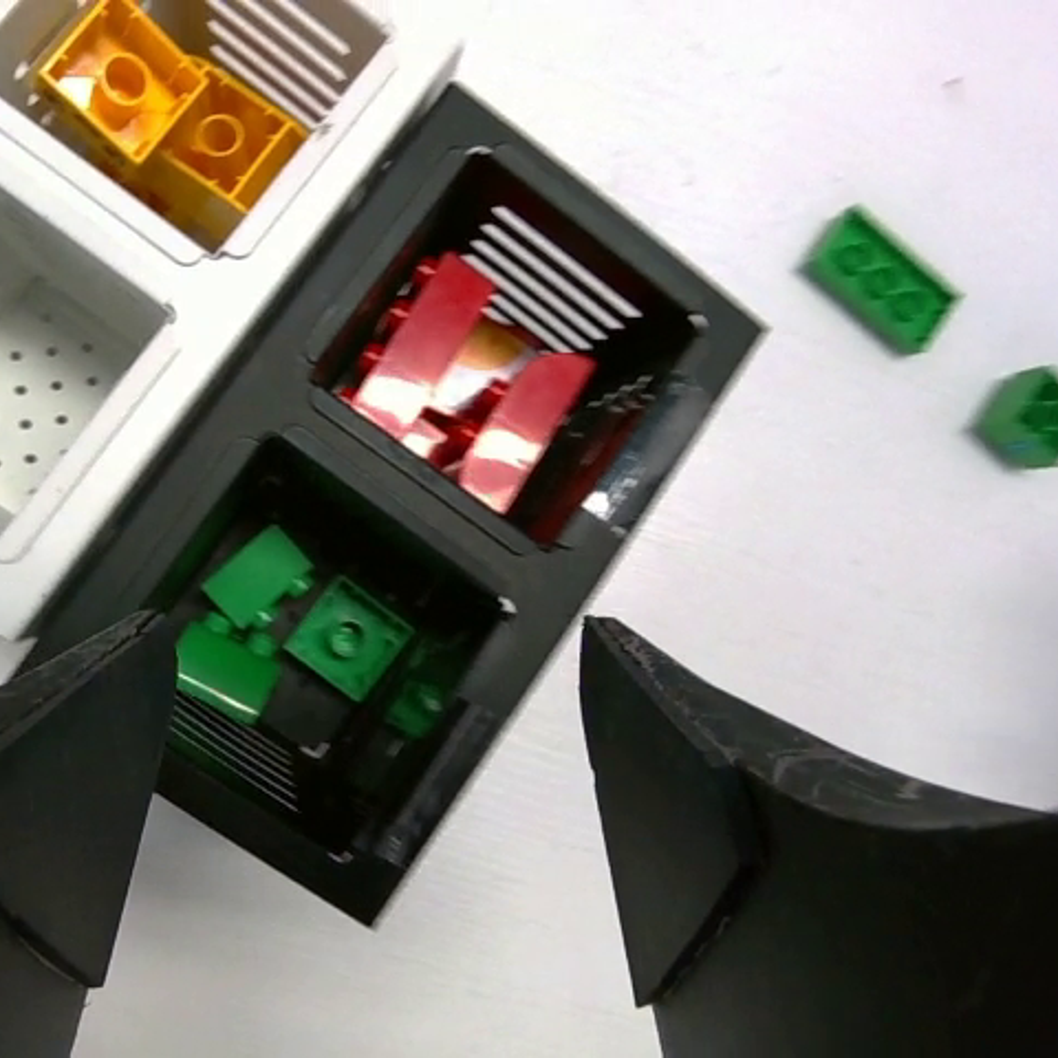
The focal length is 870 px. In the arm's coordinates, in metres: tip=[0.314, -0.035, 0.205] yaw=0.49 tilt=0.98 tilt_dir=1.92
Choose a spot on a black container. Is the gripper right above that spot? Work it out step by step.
Black container: pixel (688, 422)
Where the gripper would land: (304, 621)
Gap right in the picture ≈ 0.093 m
Gap up in the picture ≈ 0.053 m
Picture right, in the arm's axes = (cos(yaw), sin(yaw)) = (cos(0.49), sin(0.49)) = (0.882, 0.471)
Picture up, in the arm's axes = (-sin(yaw), cos(yaw)) = (-0.471, 0.882)
Move = gap right * picture right + gap up * picture up = 0.093 * (0.882, 0.471) + 0.053 * (-0.471, 0.882) = (0.057, 0.091) m
Target = tip + move = (0.314, -0.035) + (0.057, 0.091) = (0.371, 0.056) m
Distance to move = sqrt(0.057^2 + 0.091^2) = 0.107 m
Lined up (within 0.02 m)? 0.107 >= 0.02, so no
